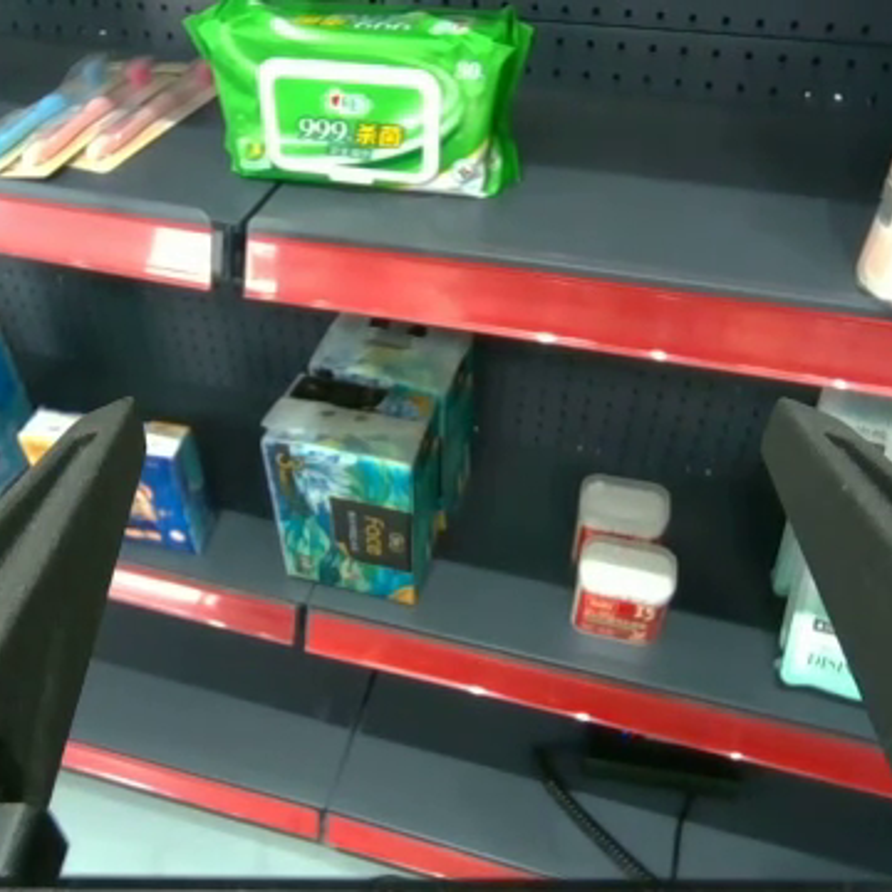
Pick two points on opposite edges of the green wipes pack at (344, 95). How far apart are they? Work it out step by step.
Actual size: about 18.4 cm
Edge pixels: (218, 90), (508, 103)
Size in pixels = sqrt((508 - 218)^2 + (103 - 90)^2) = 290 px
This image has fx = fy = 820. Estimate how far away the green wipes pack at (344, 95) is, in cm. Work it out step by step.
Distance from the camera = focal length * actual size / size in pixels = 820 * 18.4 / 290 = 52.0 cm
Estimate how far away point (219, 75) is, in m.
0.515
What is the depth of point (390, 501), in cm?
68.2
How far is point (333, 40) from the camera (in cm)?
48.4
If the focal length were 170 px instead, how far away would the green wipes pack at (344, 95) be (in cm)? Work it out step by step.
Distance from the camera = focal length * actual size / size in pixels = 170 * 18.4 / 290 = 10.8 cm
